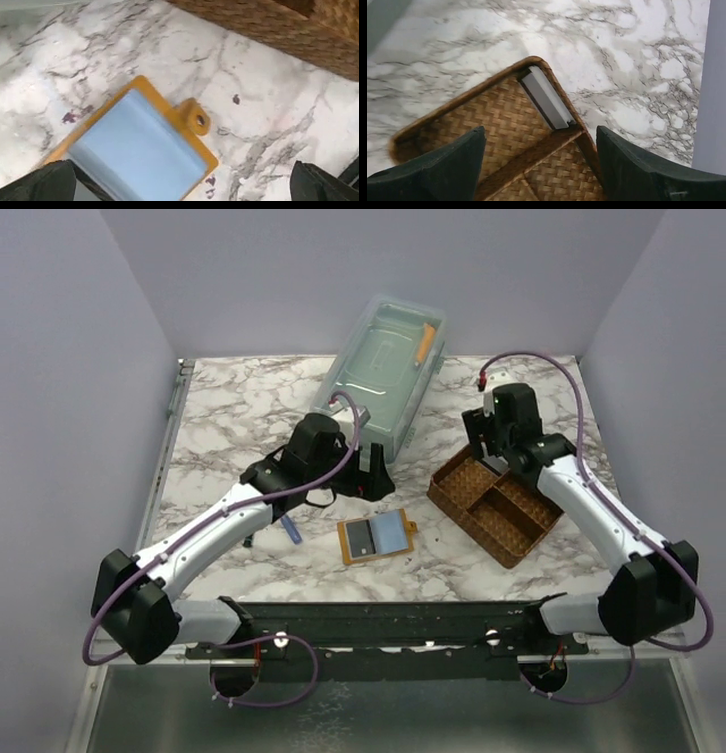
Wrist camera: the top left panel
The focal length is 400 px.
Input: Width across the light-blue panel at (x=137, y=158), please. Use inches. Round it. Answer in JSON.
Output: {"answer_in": 4}
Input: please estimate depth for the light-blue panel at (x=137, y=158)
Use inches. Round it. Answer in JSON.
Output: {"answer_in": 12}
